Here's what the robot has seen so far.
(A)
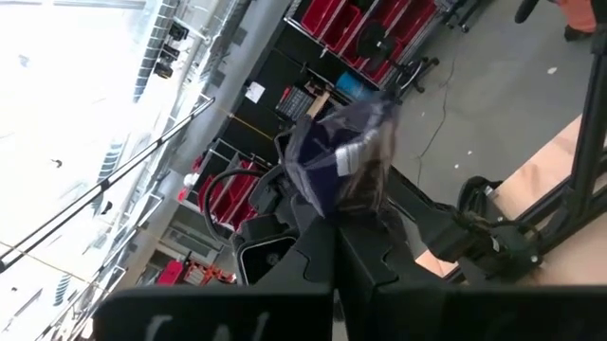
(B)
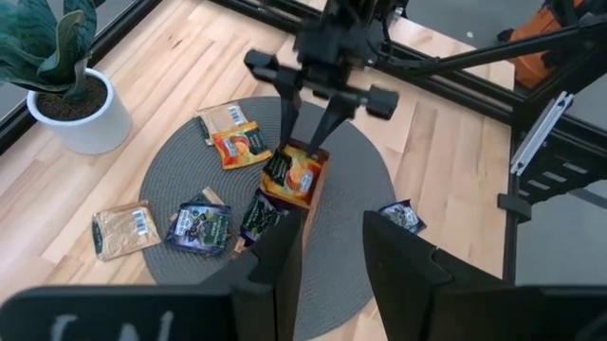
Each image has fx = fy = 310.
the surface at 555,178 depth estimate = 0.6 m.
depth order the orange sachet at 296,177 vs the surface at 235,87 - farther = The surface at 235,87.
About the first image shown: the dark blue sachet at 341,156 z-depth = 0.1 m.
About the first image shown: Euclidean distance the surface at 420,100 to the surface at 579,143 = 3.2 m.
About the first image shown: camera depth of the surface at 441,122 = 2.7 m.
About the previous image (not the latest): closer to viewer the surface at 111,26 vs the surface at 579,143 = The surface at 579,143.
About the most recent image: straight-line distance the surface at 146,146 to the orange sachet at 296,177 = 0.2 m.
